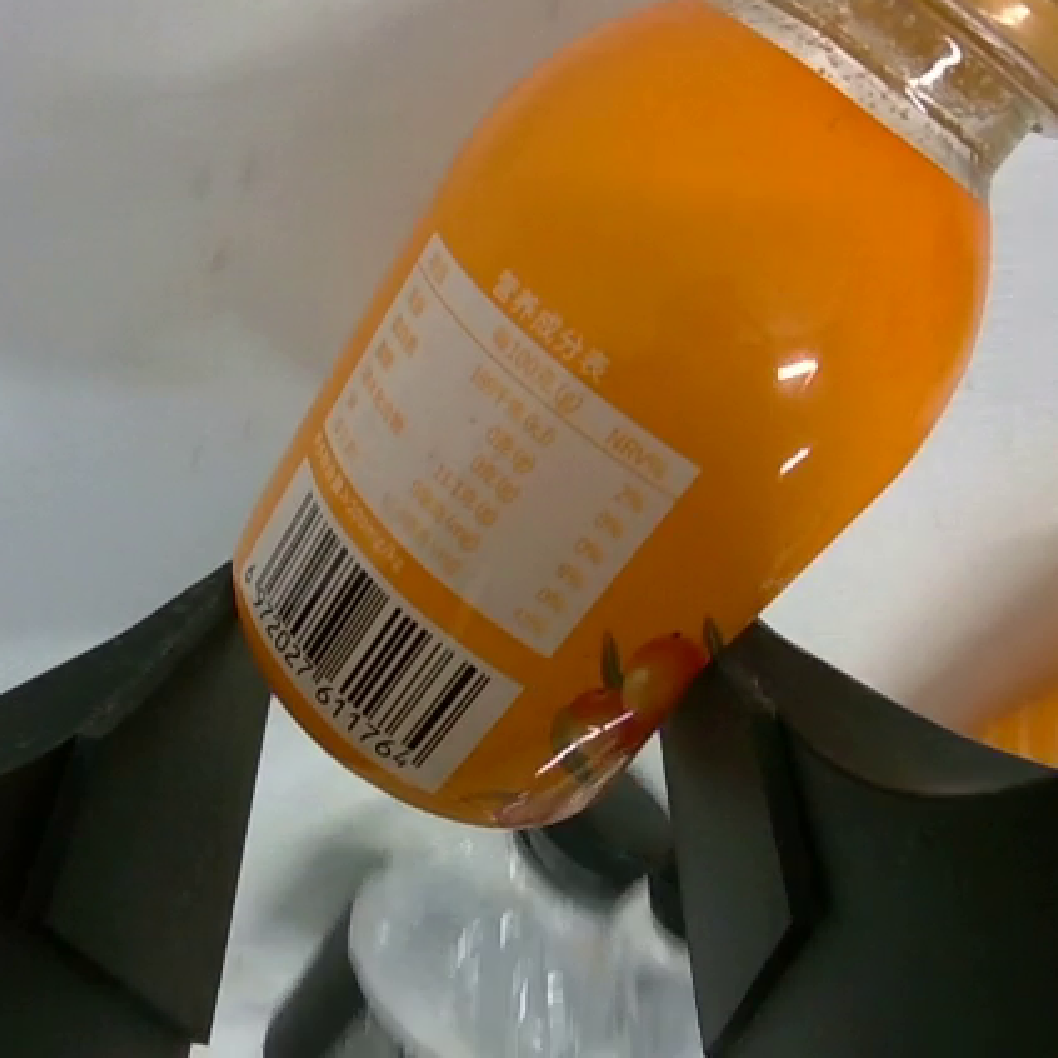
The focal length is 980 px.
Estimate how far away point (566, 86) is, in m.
0.098
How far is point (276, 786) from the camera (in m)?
0.230
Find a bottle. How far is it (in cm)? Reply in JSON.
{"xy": [669, 331], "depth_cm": 9.2}
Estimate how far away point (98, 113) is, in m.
0.151
